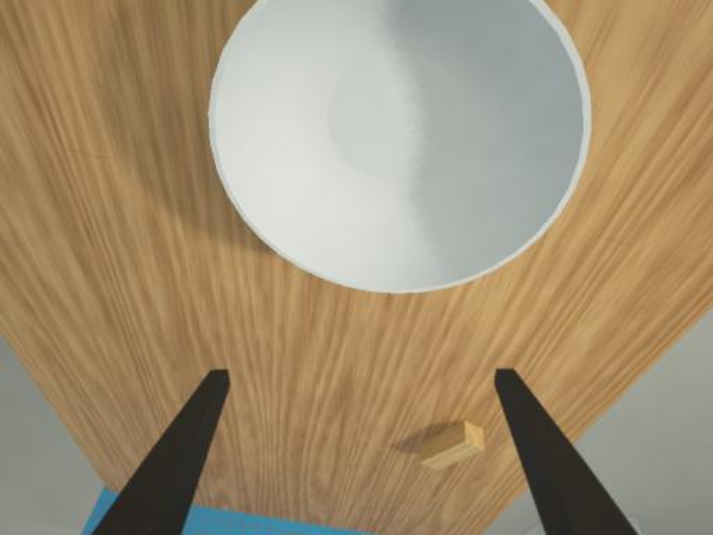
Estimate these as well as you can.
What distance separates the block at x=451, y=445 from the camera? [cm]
It's 46.0 centimeters away.

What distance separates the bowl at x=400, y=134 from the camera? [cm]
It's 25.2 centimeters away.

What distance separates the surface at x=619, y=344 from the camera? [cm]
It's 35.9 centimeters away.

